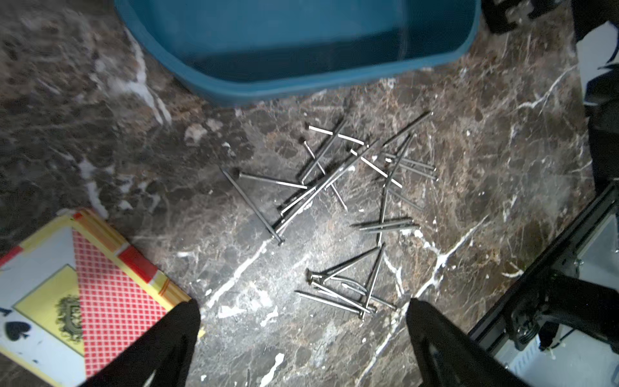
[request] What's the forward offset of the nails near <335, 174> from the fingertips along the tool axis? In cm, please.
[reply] Roughly 12.2 cm ahead of the tips.
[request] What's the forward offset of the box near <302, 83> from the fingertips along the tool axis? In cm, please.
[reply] Roughly 6.6 cm ahead of the tips.
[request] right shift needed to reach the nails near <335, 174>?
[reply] yes
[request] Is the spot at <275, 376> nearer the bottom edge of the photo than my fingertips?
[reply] Yes.
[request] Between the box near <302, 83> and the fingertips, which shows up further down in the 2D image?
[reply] In the 2D image, the fingertips appear further down.
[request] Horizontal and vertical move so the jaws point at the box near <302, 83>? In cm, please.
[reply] Roughly 0.1 cm left and 8.2 cm up.
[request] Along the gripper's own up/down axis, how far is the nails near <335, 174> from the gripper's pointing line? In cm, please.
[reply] You need 0.8 cm up.
